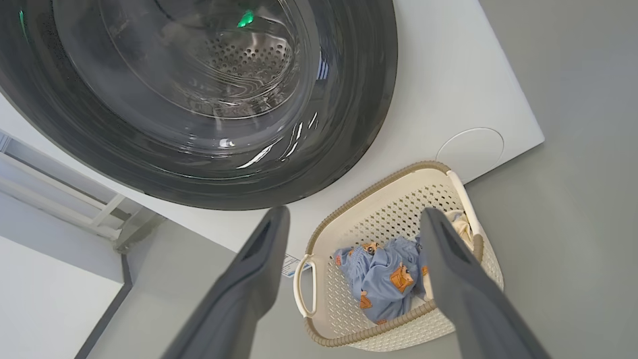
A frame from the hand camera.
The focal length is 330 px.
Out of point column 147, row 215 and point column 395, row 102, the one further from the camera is point column 147, row 215.
